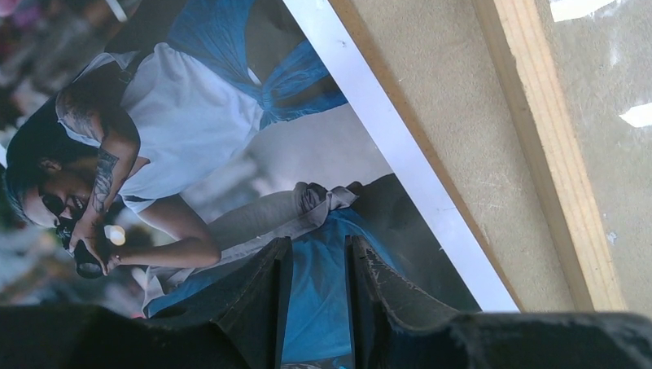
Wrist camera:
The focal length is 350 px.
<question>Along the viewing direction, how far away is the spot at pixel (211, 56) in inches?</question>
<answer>6.3 inches</answer>
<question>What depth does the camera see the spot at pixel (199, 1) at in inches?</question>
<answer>6.1 inches</answer>
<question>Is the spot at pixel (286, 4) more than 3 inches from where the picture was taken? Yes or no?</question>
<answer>yes</answer>
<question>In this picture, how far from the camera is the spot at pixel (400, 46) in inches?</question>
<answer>6.2 inches</answer>
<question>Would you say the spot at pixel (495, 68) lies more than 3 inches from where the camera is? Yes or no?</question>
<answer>yes</answer>
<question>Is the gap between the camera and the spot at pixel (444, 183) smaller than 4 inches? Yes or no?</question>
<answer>no</answer>
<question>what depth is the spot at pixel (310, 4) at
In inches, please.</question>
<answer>6.0 inches</answer>
